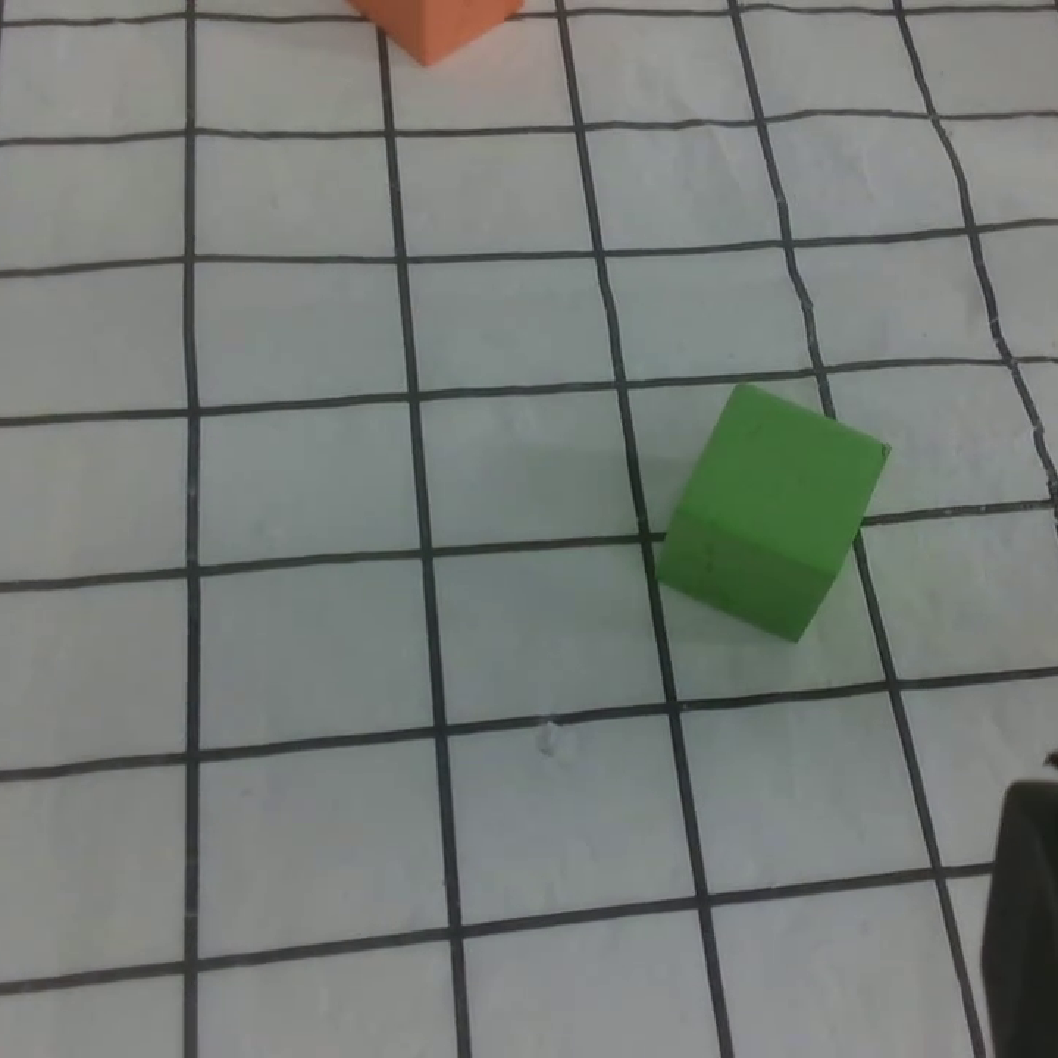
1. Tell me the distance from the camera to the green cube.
About 261 mm.
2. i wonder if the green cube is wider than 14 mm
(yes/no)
Yes.
